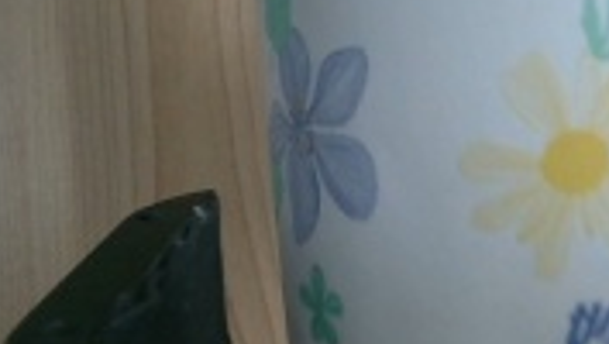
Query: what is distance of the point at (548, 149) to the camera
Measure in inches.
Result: It's about 2.4in away.
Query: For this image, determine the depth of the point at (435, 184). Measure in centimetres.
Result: I'd estimate 6.1cm.
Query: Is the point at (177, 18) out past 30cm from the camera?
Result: no
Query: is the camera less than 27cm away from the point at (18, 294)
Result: yes
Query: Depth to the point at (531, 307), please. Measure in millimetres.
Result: Looks like 73mm.
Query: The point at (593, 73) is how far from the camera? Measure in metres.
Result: Roughly 0.060m from the viewpoint.
